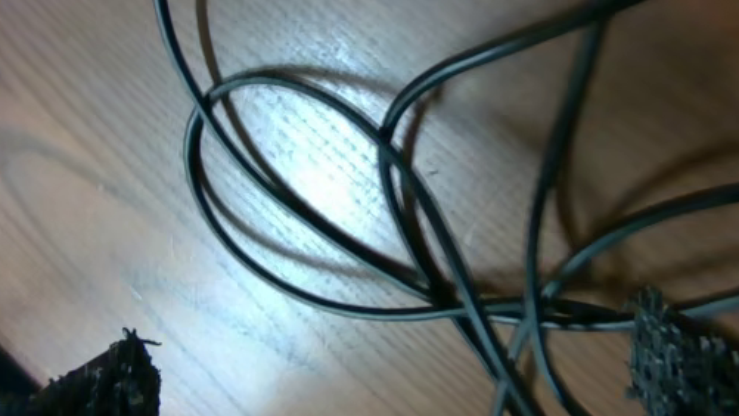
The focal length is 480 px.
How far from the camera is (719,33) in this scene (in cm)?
11.5

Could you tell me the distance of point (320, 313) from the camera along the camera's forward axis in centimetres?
20.4

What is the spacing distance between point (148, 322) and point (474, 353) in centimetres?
17.2

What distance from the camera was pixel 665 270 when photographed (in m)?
0.14

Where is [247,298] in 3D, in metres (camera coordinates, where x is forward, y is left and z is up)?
(0.218, 0.055, -0.041)

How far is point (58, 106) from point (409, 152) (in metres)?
0.17

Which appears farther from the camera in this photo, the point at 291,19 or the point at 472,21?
the point at 291,19

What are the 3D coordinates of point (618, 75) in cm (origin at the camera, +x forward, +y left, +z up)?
(12.8, -6.8, 3.6)

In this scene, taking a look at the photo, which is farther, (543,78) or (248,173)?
(248,173)

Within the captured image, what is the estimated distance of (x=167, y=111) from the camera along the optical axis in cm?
19.2

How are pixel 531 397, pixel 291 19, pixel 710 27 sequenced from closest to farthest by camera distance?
pixel 710 27 < pixel 291 19 < pixel 531 397

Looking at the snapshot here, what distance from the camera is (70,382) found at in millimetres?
76

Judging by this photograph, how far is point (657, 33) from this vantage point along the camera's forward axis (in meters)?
0.12

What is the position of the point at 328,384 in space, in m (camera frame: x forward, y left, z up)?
(0.220, 0.019, -0.080)

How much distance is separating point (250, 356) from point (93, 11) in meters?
0.17

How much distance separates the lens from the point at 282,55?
163mm

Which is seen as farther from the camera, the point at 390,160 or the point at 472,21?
the point at 390,160

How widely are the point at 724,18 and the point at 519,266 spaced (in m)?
0.09

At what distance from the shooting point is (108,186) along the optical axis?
0.22 metres

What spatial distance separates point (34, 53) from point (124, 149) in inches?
2.29

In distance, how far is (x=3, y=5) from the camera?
20.3 cm

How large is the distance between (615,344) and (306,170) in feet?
0.40

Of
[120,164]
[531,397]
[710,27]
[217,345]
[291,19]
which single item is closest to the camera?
[710,27]
